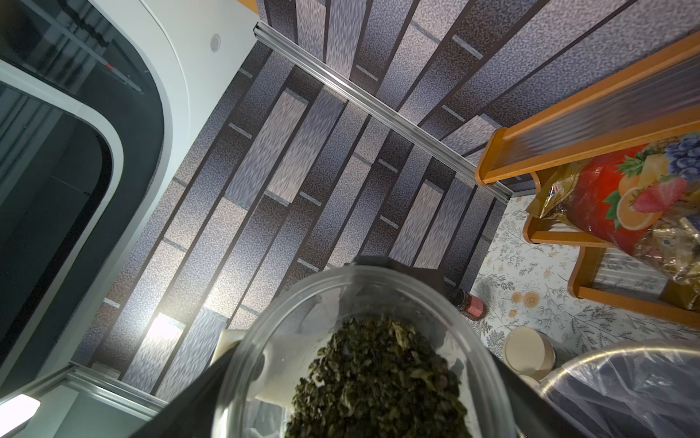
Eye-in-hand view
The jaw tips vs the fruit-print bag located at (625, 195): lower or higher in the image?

Lower

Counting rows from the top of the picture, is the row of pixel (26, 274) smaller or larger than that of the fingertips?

Smaller

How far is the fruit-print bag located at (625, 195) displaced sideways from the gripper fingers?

Right 33.0 centimeters

